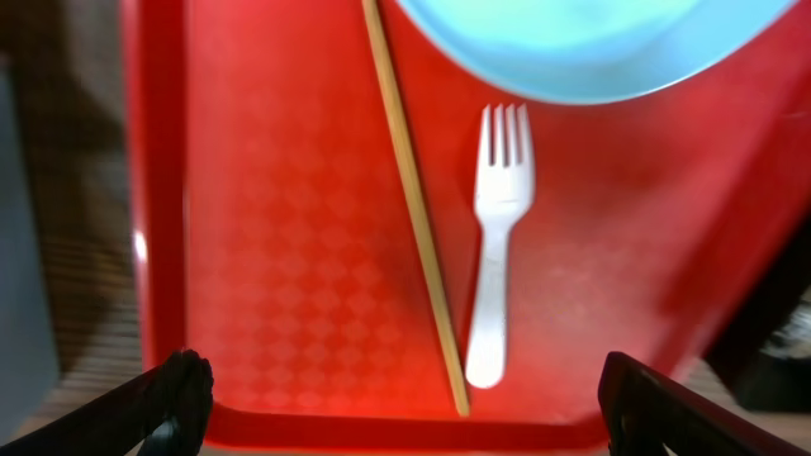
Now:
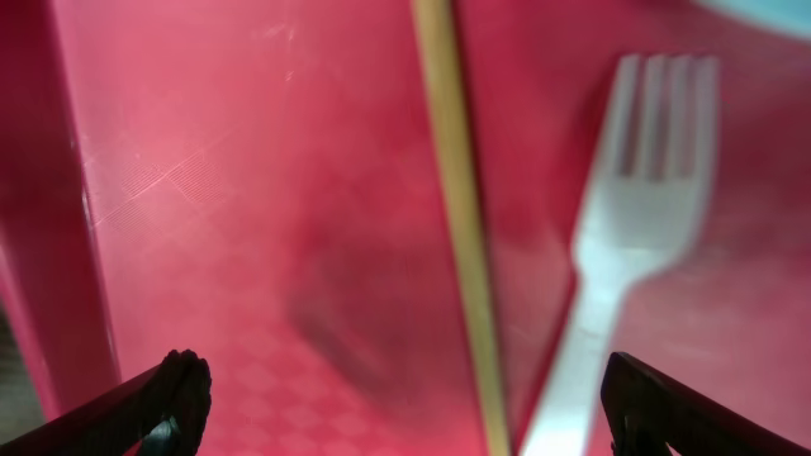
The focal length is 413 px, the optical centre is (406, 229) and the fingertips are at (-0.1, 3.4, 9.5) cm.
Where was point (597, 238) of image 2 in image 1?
[485, 200]
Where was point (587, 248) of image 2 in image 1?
[481, 207]
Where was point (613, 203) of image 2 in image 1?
[489, 180]
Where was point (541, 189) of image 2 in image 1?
[453, 178]
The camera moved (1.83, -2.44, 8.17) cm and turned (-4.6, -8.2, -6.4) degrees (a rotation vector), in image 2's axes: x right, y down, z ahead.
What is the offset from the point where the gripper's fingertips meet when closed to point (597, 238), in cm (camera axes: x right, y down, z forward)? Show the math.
Same point in image 1: (485, 200)
Lens distortion: small
With the camera's turn undone = (485, 200) rotated by (4.6, 8.2, 6.4) degrees = (554, 177)
Parallax in y = 177 − 238 = -61 px
Pixels from centre = 177 − 229 = -52 px
Depth = (focal length × move down − pixels from centre × move ahead) / parallax = (413 × (-2.44) − (-52) × 8.17) / (-61) = (-1007.72 − (-424.84)) / (-61) = -582.88 / (-61) = 9.6 cm
Right of the camera = (x − centre x) × depth / focal length = (597 − 406) × 9.6 / 413 = 4.4 cm
Down from the camera = (y − centre y) × depth / focal length = (238 − 229) × 9.6 / 413 = 0.2 cm
Offset = (right, down, depth) − fingertips = (4.4, 0.2, 9.6) − (-0.1, 3.4, 9.5) = (4.5, -3.2, 0.1) cm
Would closing now pinch that exact spot? no
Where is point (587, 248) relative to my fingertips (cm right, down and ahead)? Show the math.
Same point in image 1: (481, 207)
Lens distortion: small
With the camera's turn undone = (481, 207) rotated by (4.6, 8.2, 6.4) degrees = (549, 184)
Parallax in y = 184 − 248 = -64 px
Pixels from centre = 184 − 229 = -45 px
Depth = (focal length × move down − pixels from centre × move ahead) / parallax = (413 × (-2.44) − (-45) × 8.17) / (-64) = (-1007.72 − (-367.65)) / (-64) = -640.07 / (-64) = 10.0 cm
Right of the camera = (x − centre x) × depth / focal length = (587 − 406) × 10.0 / 413 = 4.4 cm
Down from the camera = (y − centre y) × depth / focal length = (248 − 229) × 10.0 / 413 = 0.5 cm
Offset = (right, down, depth) − fingertips = (4.4, 0.5, 10.0) − (-0.1, 3.4, 9.5) = (4.5, -2.9, 0.5) cm
Would closing now pinch that exact spot? no
